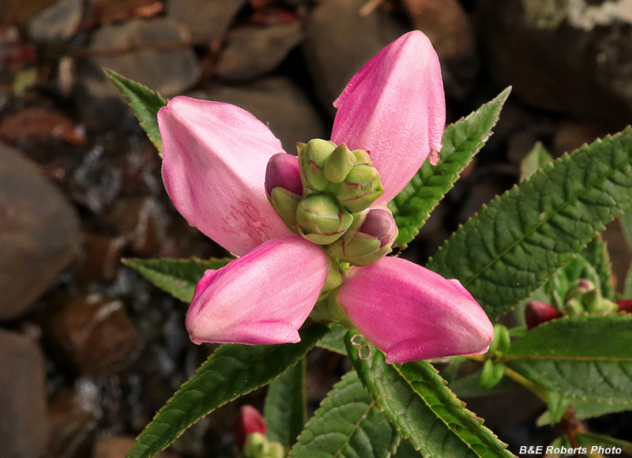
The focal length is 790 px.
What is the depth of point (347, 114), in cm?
12.1
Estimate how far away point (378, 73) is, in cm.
11.9
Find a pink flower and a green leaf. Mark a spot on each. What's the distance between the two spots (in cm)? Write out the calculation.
Pink flower: pixel (291, 260), depth ~ 11.4 cm
Green leaf: pixel (445, 170), depth ~ 14.4 cm
Offset across the image ~ 3.1 cm
Depth offset = 14.4 - 11.4 = 3.0 cm
Straight-line distance = sqrt(offset across the image**2 + depth offset**2) = sqrt(3.1**2 + 3.0**2) = 4.3 cm
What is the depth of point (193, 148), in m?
0.118
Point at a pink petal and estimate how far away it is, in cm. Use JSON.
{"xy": [394, 110], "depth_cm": 11.9}
